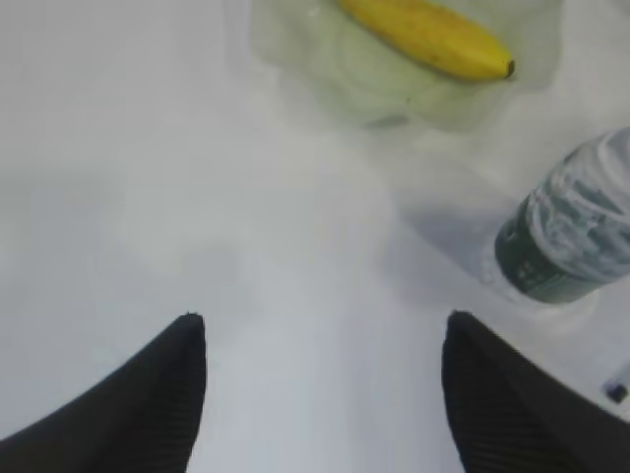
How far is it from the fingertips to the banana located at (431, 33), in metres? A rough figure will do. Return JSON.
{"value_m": 0.28}
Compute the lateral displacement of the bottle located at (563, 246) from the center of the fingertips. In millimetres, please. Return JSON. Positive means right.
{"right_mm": 109}
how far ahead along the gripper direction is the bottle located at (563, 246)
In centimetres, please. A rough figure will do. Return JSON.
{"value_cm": 10}
